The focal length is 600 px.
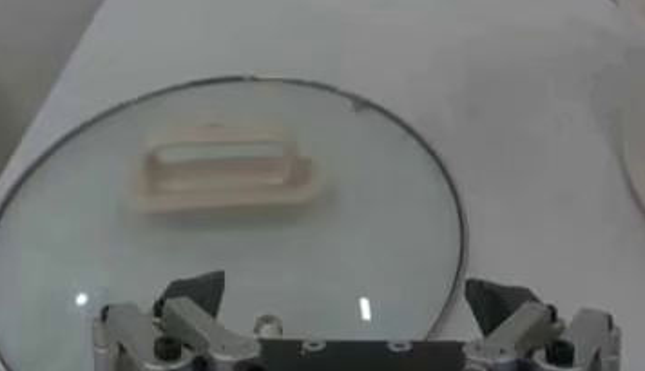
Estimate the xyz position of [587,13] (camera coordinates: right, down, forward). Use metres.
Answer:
(0.242, -0.157, 0.536)

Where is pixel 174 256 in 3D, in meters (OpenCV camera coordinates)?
(-0.083, 0.039, 0.335)

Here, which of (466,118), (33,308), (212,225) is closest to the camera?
(33,308)

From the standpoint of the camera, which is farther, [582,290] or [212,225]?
[212,225]

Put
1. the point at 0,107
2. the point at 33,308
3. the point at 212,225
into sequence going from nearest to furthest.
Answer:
the point at 33,308
the point at 212,225
the point at 0,107

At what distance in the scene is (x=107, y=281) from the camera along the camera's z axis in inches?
12.74

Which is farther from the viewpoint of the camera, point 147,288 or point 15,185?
point 15,185

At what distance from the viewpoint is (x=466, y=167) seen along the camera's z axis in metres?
0.392

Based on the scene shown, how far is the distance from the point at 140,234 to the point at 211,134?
7.5 centimetres

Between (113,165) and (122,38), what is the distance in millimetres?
171

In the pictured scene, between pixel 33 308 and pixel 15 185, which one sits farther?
pixel 15 185

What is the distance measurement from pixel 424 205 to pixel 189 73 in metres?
0.223

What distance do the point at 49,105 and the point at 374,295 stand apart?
0.946ft

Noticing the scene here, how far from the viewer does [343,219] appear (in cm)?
35.6

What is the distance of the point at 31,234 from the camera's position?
0.347 m

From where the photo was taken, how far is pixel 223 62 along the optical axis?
18.88 inches

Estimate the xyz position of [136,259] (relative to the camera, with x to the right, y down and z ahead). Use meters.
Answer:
(-0.103, 0.041, 0.333)

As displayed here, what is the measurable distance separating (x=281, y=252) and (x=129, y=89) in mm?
204

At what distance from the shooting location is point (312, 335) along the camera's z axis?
30.3 cm

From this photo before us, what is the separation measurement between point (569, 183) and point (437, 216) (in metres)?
0.093

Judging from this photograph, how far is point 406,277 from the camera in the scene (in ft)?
1.075

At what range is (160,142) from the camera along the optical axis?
12.78 inches

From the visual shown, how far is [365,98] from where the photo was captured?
0.438 meters
